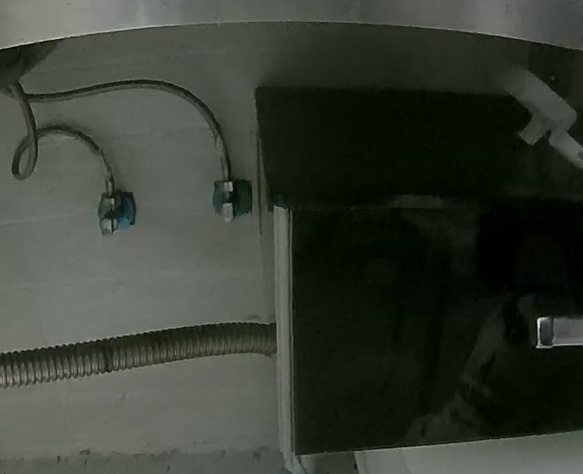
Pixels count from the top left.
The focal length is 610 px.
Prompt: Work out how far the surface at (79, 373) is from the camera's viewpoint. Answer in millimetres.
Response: It's roughly 621 mm from the lens.

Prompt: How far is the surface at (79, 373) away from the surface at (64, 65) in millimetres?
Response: Best guess: 400 mm.

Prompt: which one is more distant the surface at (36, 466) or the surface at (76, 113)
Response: Farther: the surface at (36, 466)

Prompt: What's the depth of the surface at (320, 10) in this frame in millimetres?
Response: Depth: 235 mm.

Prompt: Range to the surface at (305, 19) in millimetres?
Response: Estimated at 235 mm.

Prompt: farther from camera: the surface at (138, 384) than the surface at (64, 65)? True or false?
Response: True

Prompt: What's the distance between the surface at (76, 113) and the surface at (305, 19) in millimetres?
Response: It's about 602 mm.

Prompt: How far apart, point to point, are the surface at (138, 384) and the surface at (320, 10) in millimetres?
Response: Straight line: 782 mm.

